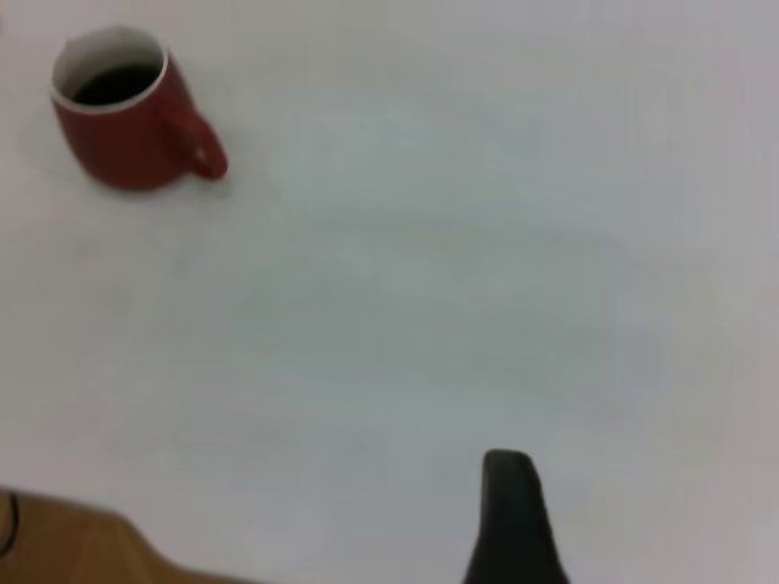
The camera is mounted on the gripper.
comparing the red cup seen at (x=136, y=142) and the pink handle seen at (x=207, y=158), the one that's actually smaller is the pink handle.
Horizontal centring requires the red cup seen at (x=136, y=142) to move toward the right.
